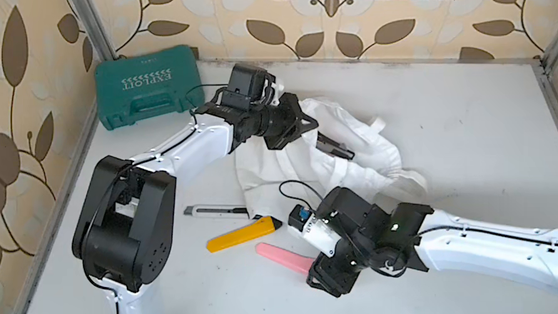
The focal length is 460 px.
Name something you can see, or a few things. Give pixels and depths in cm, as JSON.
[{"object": "green plastic tool case", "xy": [158, 82], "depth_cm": 111.9}]
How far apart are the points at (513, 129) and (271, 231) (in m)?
0.63
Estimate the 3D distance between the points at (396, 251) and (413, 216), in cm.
5.1
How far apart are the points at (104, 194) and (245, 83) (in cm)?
31.8
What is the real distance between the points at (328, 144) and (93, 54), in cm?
67.2
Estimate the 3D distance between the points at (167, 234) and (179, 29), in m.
0.77
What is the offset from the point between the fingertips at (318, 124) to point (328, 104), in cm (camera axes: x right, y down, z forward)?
2.1, -4.1, 0.3
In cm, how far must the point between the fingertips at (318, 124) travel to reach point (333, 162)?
9.5
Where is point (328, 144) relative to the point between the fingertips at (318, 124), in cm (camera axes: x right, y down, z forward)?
2.6, 4.5, 8.3
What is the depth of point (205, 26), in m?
1.18
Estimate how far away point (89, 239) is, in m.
0.51
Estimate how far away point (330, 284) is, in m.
0.73
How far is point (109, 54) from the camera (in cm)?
122.8
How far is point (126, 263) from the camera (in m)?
0.50
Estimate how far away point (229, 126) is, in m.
0.68
